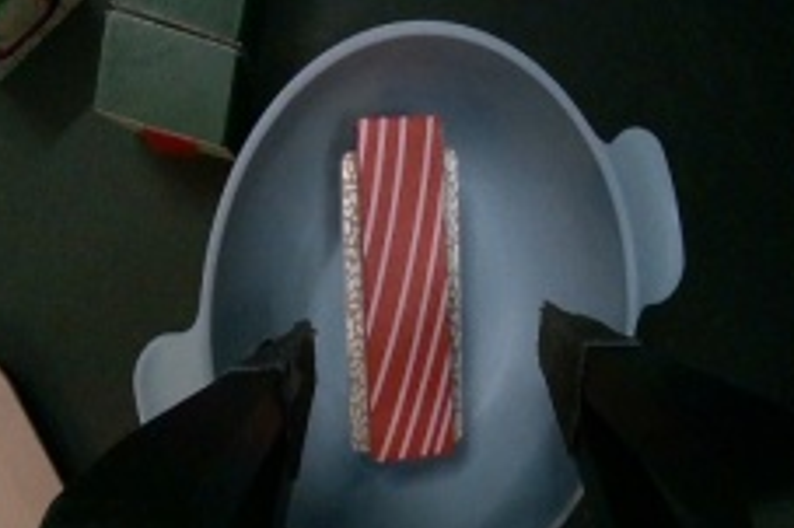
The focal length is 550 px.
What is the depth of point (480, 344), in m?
0.197
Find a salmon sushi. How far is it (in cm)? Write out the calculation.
Pixel: (400, 295)
Edge pixels: (348, 290), (459, 290)
Span in pixels = 459 − 348 = 111 px
True span ≈ 3.7 cm
Distance = focal length × true span ÷ span in pixels = 550 × 3.7 ÷ 111 = 18.3 cm
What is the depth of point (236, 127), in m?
0.164
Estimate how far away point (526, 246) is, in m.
0.191
